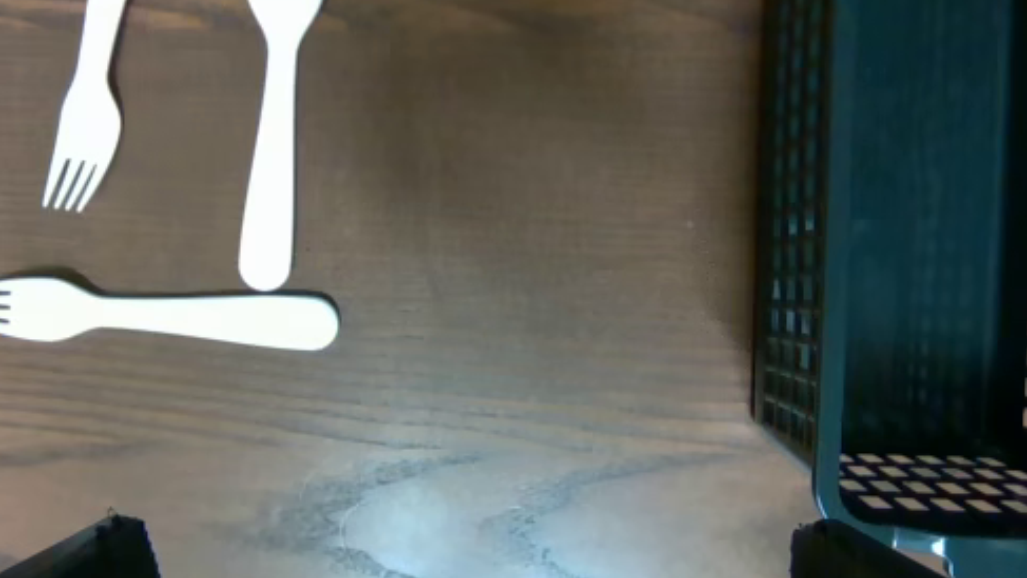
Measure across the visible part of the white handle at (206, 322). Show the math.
Physical size ≈ 10.4 cm
Edge pixels: (100, 322), (338, 322)
Size in pixels = 338 − 100 = 238 px
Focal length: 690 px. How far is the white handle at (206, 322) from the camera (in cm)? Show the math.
Depth = focal length × physical size / size in pixels = 690 × 10.4 / 238 = 30.2 cm
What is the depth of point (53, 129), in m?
0.29
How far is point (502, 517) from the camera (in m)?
0.30
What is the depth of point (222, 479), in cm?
29.8
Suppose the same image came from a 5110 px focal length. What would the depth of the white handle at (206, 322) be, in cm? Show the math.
Depth = focal length × physical size / size in pixels = 5110 × 10.4 / 238 = 223.3 cm
